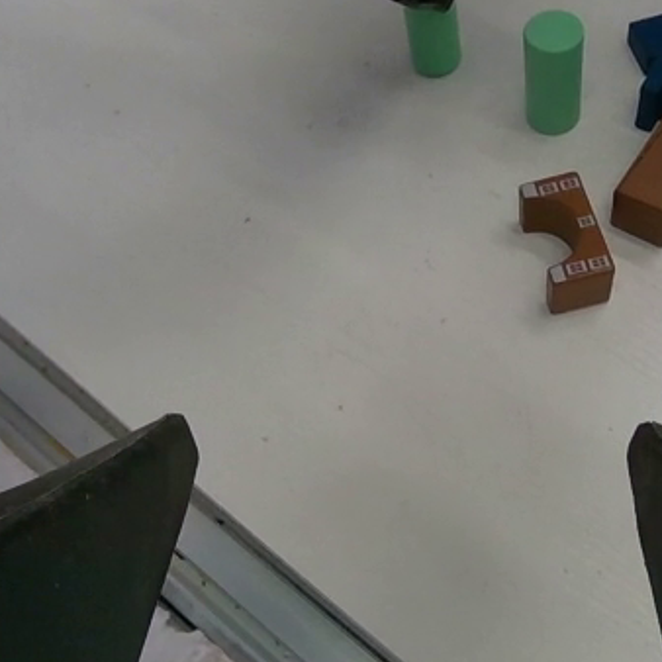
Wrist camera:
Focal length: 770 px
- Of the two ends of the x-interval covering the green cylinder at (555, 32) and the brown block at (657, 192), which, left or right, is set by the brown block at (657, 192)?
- Right
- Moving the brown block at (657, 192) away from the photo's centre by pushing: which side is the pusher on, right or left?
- Left
